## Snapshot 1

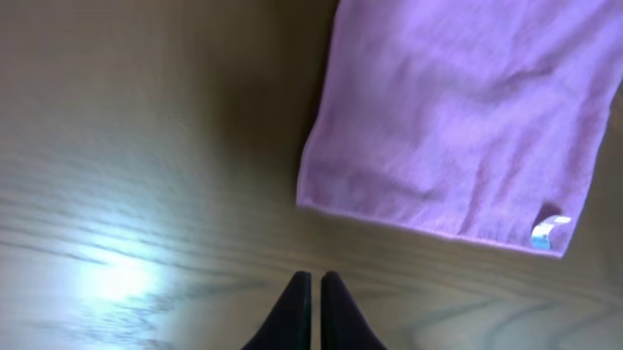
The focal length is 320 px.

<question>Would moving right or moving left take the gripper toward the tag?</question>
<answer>right</answer>
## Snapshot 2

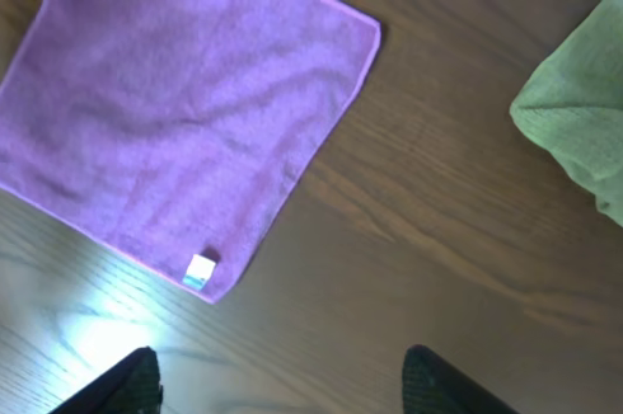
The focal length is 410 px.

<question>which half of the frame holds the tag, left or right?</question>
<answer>left</answer>
